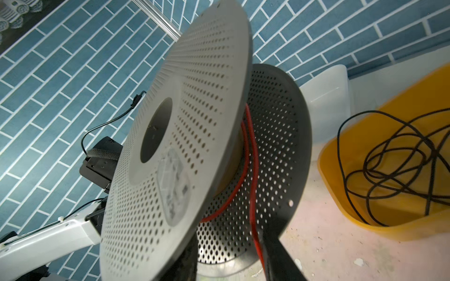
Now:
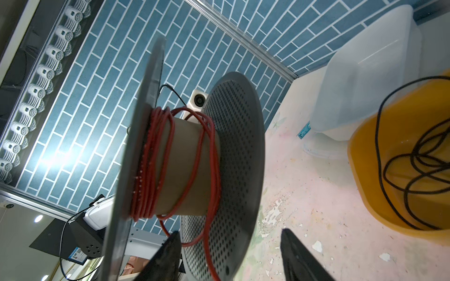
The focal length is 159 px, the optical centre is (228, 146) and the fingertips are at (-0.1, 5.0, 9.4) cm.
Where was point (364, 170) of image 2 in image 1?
[333, 182]
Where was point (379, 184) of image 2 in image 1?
[345, 193]
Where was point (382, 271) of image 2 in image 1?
[359, 277]
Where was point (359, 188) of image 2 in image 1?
[333, 197]
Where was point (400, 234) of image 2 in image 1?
[367, 238]
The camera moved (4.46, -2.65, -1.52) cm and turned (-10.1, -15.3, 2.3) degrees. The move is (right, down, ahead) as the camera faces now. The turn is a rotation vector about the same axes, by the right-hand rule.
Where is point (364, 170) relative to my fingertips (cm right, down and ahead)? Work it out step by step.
In image 1: (333, 182)
Lens distortion: small
Without the rotation = (333, 182) rotated by (10.1, 15.3, -2.3) degrees = (406, 153)
Disparity in x = 406 − 364 = 42 px
Pixels from centre = 406 − 228 = 178 px
Depth = (focal length × move right − pixels from centre × move ahead) ÷ disparity = (159 × 4.46 − 178 × (-1.52)) ÷ 42 = (709.14 − (-270.56)) ÷ 42 = 979.7 ÷ 42 = 23.3 cm
Right of the camera ≈ 20.0 cm
Down from the camera ≈ 3.2 cm
Offset = (right, down, depth) − fingertips = (20.0, 3.2, 23.3) − (-0.1, 5.0, 9.4) = (20.1, -1.8, 13.9) cm
Is that point where the fingertips would close? no
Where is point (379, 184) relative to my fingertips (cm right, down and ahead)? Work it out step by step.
In image 1: (345, 193)
Lens distortion: small
Without the rotation = (345, 193) rotated by (10.1, 15.3, -2.3) degrees = (423, 166)
Disparity in x = 423 − 379 = 44 px
Pixels from centre = 423 − 228 = 195 px
Depth = (focal length × move right − pixels from centre × move ahead) ÷ disparity = (159 × 4.46 − 195 × (-1.52)) ÷ 44 = (709.14 − (-296.4)) ÷ 44 = 1005.54 ÷ 44 = 22.9 cm
Right of the camera ≈ 21.8 cm
Down from the camera ≈ 4.9 cm
Offset = (right, down, depth) − fingertips = (21.8, 4.9, 22.9) − (-0.1, 5.0, 9.4) = (21.9, -0.1, 13.5) cm
Is that point where the fingertips would close? no
